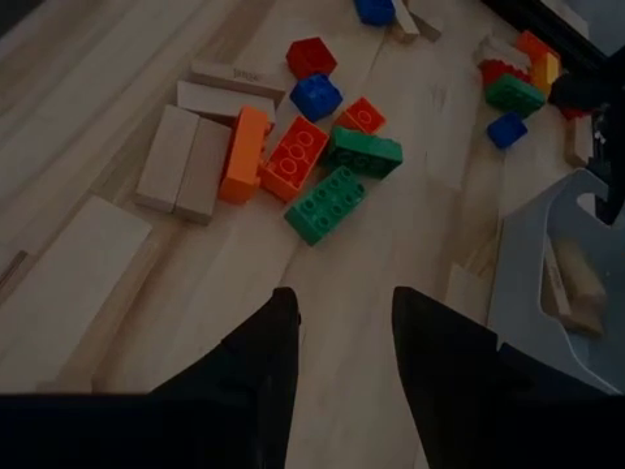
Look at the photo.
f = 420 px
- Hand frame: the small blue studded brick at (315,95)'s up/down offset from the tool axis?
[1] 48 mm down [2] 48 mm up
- 2
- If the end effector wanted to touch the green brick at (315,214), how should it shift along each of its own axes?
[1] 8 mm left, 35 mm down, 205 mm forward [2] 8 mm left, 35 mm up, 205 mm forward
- 1
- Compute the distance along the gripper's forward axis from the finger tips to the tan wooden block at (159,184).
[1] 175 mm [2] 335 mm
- 1
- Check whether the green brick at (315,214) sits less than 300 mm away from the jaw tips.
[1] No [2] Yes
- 2
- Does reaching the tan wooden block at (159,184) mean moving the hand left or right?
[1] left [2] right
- 1
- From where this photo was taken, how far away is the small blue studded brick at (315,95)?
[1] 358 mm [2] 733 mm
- 1
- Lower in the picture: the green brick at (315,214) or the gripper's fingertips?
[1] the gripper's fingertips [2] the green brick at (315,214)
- 1
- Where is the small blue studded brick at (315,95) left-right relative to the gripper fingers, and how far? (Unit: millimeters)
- 8 mm left.
